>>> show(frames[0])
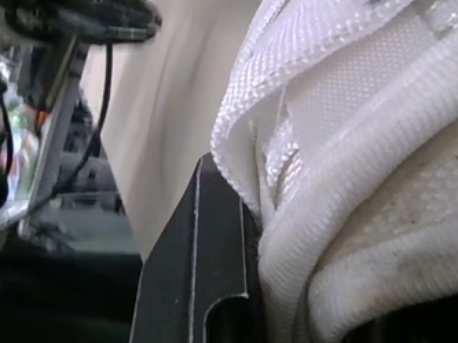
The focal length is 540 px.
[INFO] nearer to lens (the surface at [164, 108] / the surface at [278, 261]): the surface at [278, 261]
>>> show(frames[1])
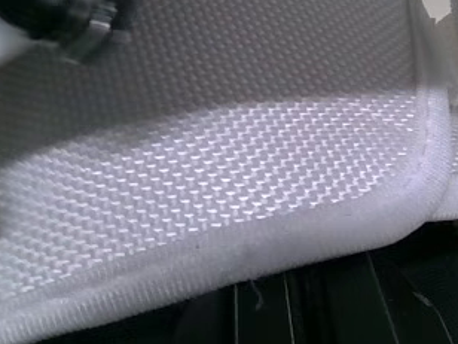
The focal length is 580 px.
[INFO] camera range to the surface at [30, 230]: 78 millimetres
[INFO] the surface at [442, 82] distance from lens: 94 millimetres
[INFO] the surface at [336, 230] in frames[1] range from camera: 71 millimetres
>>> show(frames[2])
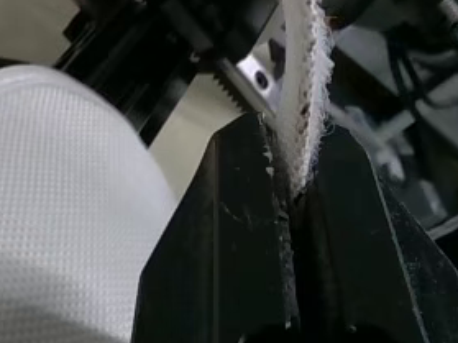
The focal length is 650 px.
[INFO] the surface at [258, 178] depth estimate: 71 millimetres
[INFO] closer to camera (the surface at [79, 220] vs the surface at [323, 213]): the surface at [323, 213]
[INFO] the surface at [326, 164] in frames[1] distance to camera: 76 millimetres
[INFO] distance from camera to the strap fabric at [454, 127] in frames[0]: 55 millimetres
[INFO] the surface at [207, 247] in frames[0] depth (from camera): 67 millimetres
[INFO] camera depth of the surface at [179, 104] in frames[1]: 83 millimetres
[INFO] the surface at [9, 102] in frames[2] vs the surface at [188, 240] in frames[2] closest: the surface at [188, 240] in frames[2]
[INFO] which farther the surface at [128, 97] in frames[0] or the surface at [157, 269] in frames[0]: the surface at [128, 97] in frames[0]
